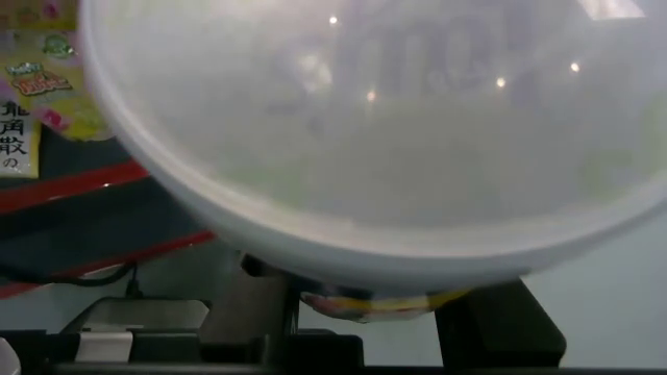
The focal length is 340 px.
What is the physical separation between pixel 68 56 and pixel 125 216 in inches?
23.17

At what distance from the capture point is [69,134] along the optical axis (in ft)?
2.016

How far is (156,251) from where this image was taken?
103.0 centimetres

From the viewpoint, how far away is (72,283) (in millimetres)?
1005

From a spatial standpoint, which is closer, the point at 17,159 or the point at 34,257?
the point at 17,159

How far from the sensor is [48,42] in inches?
19.29

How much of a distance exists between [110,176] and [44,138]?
13.1 centimetres

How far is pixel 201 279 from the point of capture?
1074 millimetres

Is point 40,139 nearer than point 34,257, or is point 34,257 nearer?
point 40,139

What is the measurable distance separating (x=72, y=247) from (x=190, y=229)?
0.314 meters

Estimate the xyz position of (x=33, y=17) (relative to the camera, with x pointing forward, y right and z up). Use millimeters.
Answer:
(530, -455, 262)

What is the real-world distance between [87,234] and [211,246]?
335 mm

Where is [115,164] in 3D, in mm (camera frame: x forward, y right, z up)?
(634, -398, 43)

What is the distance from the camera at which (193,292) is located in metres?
1.063

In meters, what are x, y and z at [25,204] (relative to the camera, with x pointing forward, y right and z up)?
(0.630, -0.559, -0.032)

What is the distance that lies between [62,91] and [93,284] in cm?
70.6

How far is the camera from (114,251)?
0.972 meters

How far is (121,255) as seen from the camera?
0.980 meters

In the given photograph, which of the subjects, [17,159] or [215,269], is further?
[215,269]

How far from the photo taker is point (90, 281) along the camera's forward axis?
1.015 meters

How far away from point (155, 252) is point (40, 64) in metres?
0.660
